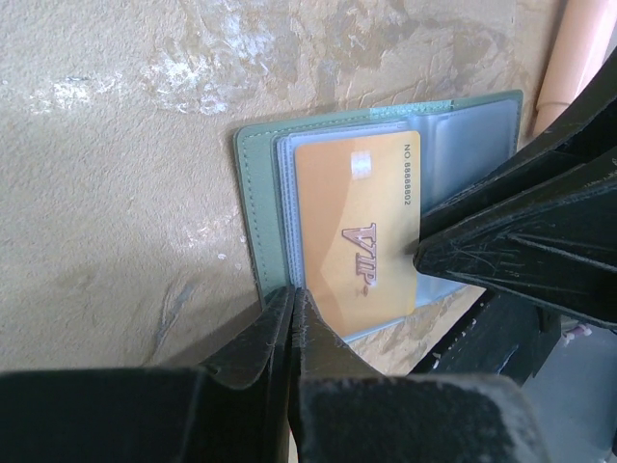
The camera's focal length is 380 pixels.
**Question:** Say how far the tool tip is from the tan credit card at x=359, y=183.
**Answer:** 2.0in.

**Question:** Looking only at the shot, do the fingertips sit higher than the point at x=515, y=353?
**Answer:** Yes.

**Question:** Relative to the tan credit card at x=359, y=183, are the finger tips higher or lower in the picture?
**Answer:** Lower.

